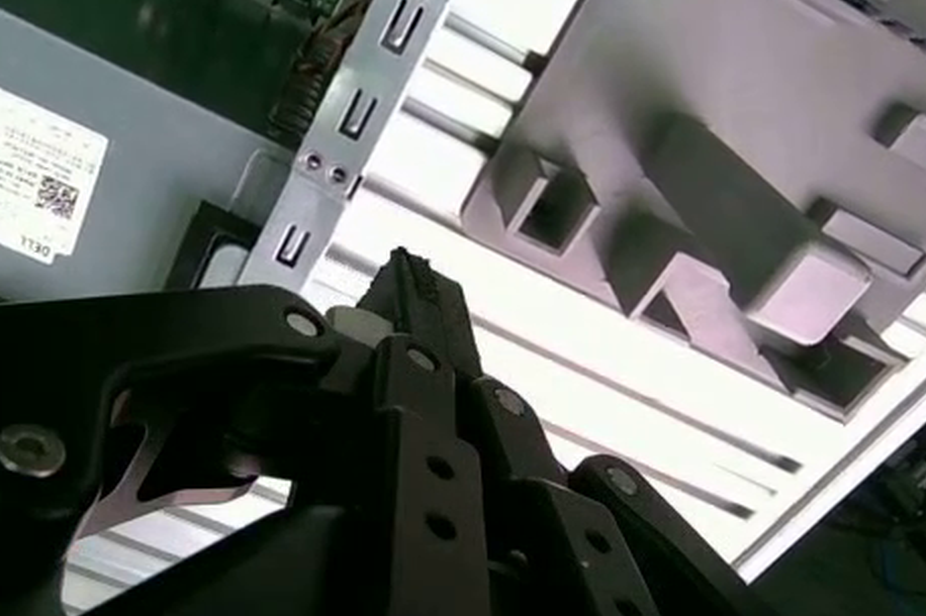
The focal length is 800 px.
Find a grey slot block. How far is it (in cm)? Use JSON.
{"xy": [795, 279], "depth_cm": 23.0}
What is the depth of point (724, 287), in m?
0.386
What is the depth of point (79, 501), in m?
0.074
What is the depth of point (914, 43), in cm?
31.7
